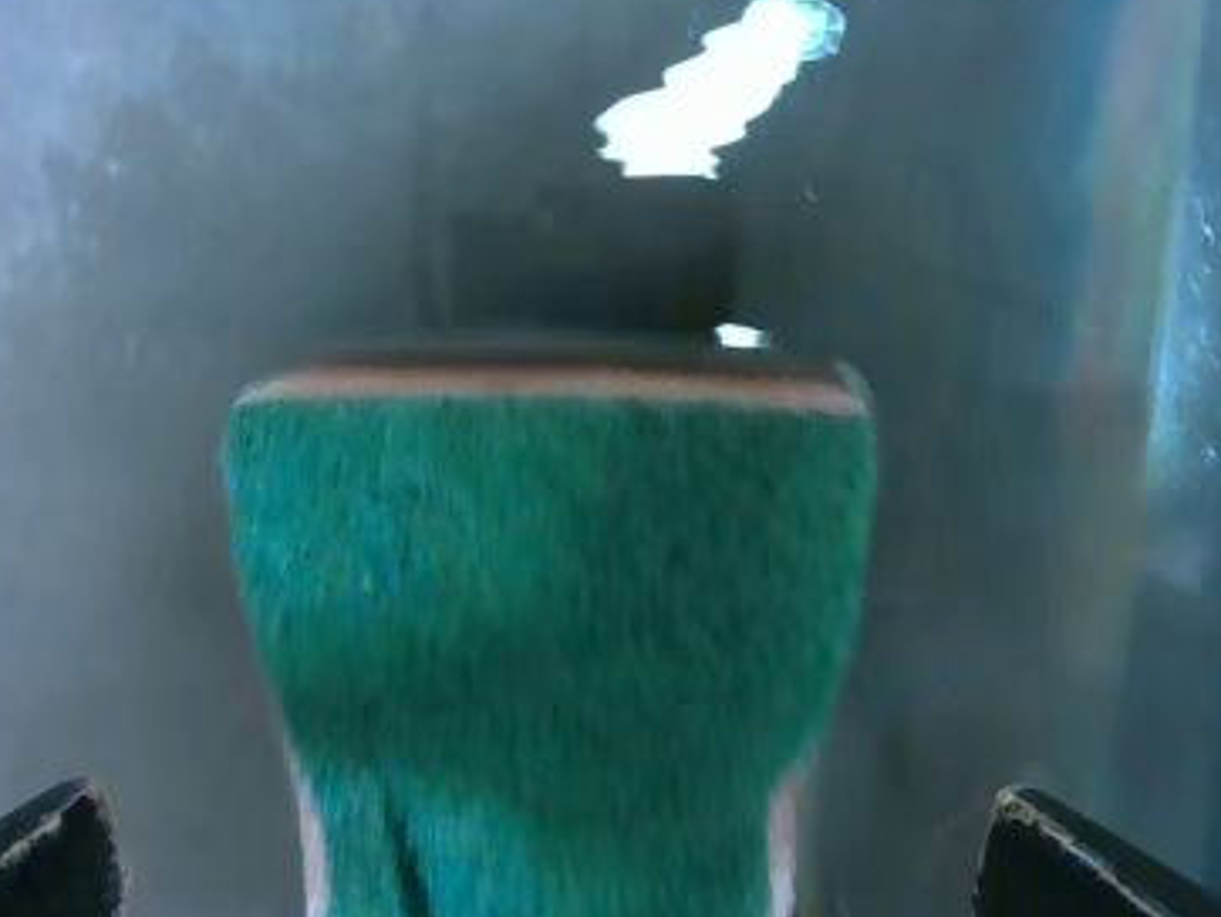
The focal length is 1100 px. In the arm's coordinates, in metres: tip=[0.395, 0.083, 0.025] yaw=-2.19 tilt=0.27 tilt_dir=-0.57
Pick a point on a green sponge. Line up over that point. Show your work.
Green sponge: at (548, 547)
Where the gripper would land: (541, 846)
Gap right in the image ≈ 0.000 m
Gap up in the image ≈ 0.029 m
Image right, in the arm's axes = (cos(yaw), sin(yaw)) = (cos(-2.19), sin(-2.19)) = (-0.580, -0.814)
Image up, in the arm's axes = (-sin(yaw), cos(yaw)) = (0.814, -0.580)
Move = gap right * image right + gap up * image up = 0.000 * (-0.580, -0.814) + 0.029 * (0.814, -0.580) = (0.024, -0.017) m
New position = tip + move = (0.395, 0.083) + (0.024, -0.017) = (0.419, 0.066) m
Distance to move = sqrt(0.024^2 + (-0.017)^2) = 0.029 m
Lined up to begin with (within 0.02 m)? 0.029 >= 0.02, so no
